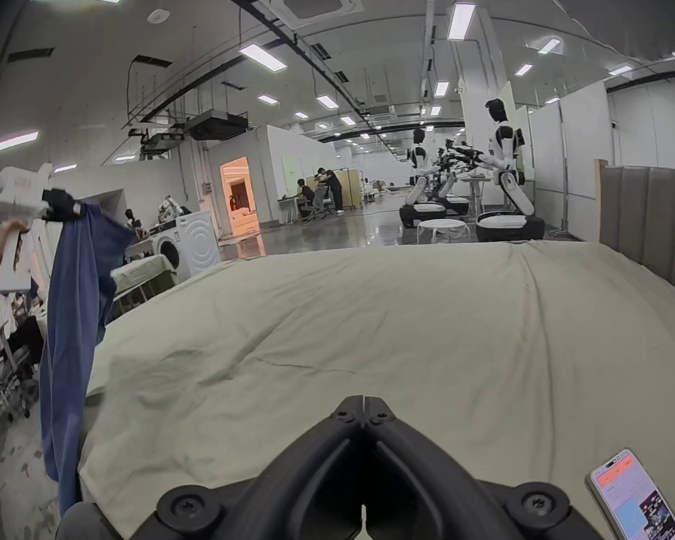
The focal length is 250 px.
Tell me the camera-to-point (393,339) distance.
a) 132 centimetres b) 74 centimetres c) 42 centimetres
c
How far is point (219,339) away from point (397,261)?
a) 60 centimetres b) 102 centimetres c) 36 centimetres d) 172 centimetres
a
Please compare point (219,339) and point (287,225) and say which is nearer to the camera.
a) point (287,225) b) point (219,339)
b
